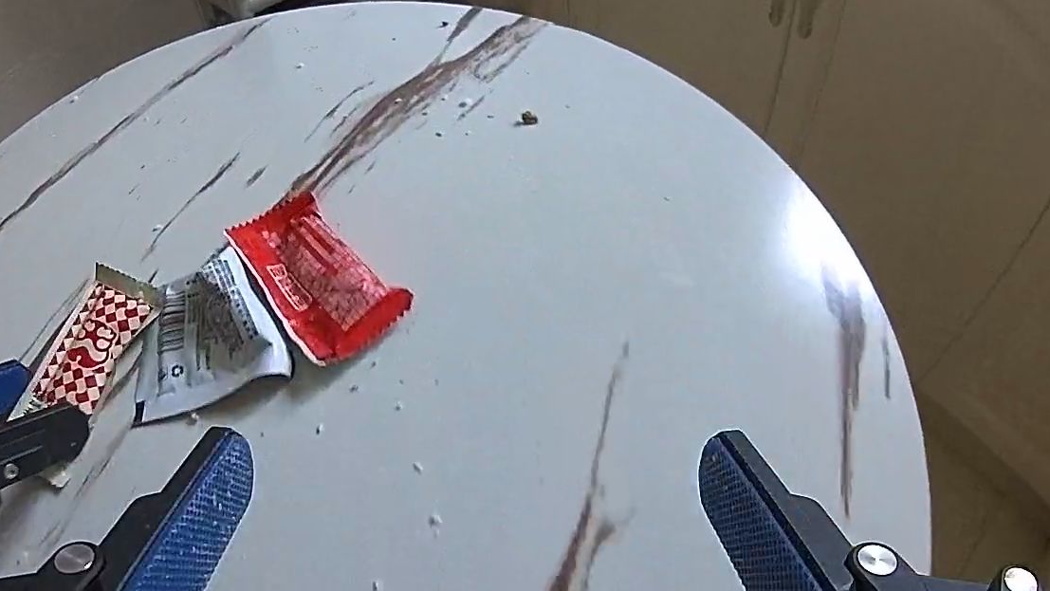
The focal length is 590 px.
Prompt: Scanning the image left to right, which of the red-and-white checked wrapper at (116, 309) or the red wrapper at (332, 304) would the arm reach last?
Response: the red wrapper

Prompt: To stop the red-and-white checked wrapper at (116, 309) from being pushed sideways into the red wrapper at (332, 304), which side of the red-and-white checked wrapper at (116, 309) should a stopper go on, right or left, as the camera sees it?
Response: right

